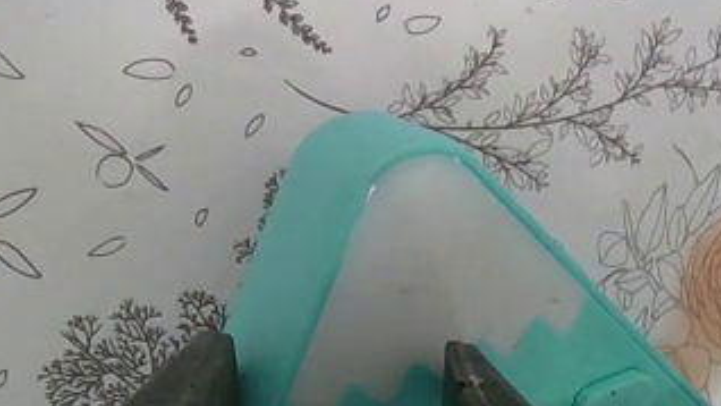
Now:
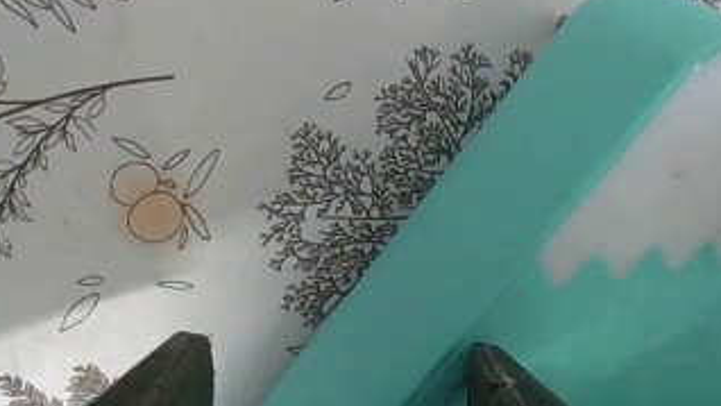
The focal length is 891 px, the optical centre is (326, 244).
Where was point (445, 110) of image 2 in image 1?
[123, 368]
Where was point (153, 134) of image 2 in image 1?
out of view
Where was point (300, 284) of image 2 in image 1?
out of view
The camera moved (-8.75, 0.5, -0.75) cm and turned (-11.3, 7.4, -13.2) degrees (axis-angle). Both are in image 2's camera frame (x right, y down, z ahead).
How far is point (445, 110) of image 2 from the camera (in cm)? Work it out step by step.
In image 1: (123, 368)
Lens distortion: small
With the camera's turn undone = (123, 368) rotated by (11.3, -7.4, 13.2) degrees = (-5, 129)
Disparity in x = -5 - 445 = -450 px
Pixels from centre = -5 - 326 = -331 px
Depth = (focal length * move right - pixels from centre * move ahead) / disparity = (891 * (-8.75) - (-331) * (-0.75)) / (-450) = (-7796.25 - 248.25) / (-450) = -8044.5 / (-450) = 17.9 cm
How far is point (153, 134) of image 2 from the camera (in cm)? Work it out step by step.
In image 1: out of view, so can't triangulate
Depth by eye ~ 15.6 cm
